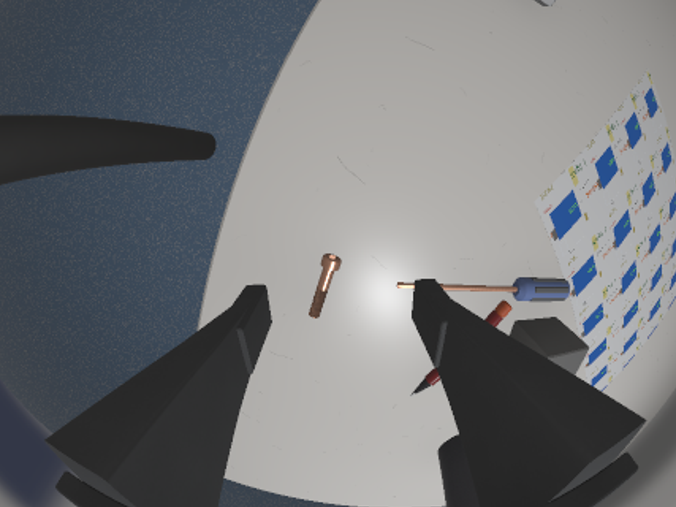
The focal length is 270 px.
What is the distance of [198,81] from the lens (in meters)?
0.674

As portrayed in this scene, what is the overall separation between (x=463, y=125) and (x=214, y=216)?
0.846 m

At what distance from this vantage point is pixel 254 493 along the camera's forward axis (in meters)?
1.501

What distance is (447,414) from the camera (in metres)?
0.176

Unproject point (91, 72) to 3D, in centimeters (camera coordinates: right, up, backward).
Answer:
(-101.6, 74.5, -60.8)

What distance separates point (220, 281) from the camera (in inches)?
5.45

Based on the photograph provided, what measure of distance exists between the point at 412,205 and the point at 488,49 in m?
0.096

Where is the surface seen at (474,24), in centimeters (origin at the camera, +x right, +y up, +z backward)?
(7.0, 11.8, -9.3)

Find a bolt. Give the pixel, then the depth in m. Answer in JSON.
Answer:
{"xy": [323, 282], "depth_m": 0.130}

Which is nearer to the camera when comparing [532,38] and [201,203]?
[532,38]

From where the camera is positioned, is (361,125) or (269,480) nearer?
(361,125)

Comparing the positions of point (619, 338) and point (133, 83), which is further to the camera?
point (133, 83)

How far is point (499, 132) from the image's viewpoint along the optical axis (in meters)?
0.113

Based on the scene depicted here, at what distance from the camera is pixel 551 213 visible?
4.93 inches

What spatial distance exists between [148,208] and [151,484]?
40.61 inches

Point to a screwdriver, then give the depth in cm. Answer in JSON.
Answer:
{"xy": [520, 289], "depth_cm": 12.8}

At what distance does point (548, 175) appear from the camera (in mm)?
118

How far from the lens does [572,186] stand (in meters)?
0.119

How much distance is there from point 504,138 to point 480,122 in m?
0.016
